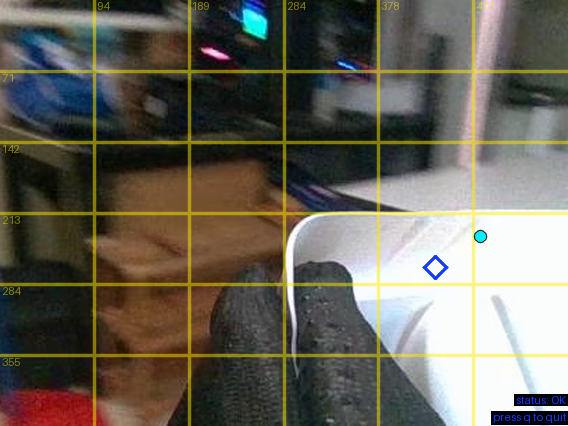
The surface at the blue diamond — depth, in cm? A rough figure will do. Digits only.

13

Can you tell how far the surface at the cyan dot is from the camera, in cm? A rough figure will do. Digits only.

13

